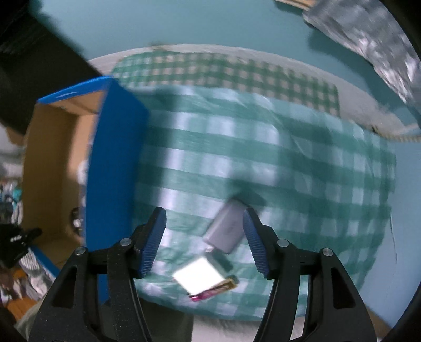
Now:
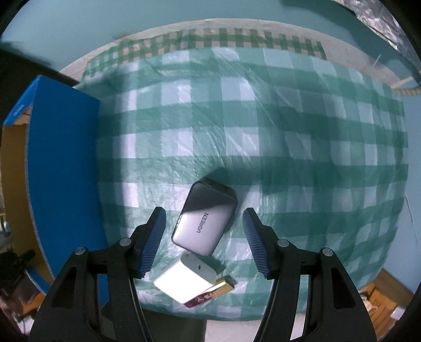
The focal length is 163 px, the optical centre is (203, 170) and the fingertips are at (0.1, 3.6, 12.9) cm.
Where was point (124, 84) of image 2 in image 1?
[176, 104]
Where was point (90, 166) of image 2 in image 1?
[132, 168]
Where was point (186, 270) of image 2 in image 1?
[205, 265]
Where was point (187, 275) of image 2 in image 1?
[204, 269]
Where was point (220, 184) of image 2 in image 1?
[243, 202]
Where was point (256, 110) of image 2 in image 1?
[278, 153]
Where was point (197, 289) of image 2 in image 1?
[210, 282]
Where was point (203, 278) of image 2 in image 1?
[217, 274]
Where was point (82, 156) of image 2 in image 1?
[129, 158]
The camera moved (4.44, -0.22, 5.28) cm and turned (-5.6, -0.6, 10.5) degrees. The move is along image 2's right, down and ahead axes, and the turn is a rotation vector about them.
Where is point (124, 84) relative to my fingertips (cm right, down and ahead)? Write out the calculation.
In image 1: (176, 104)
Lens distortion: too large to triangulate
Depth by eye ≈ 17.7 cm
Right of the camera ≈ -10.6 cm
Down from the camera ≈ -11.6 cm
Offset = (right, down, depth) − fingertips = (-10.6, -11.6, 17.7) − (0.1, 3.6, 12.9) = (-10.7, -15.2, 4.8) cm
Between the fingers? no
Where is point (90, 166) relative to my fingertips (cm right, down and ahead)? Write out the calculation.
In image 1: (132, 168)
Lens distortion: too large to triangulate
Depth by eye ≈ 17.6 cm
Right of the camera ≈ -14.9 cm
Down from the camera ≈ -0.5 cm
Offset = (right, down, depth) − fingertips = (-14.9, -0.5, 17.6) − (0.1, 3.6, 12.9) = (-15.0, -4.1, 4.7) cm
Between the fingers? no
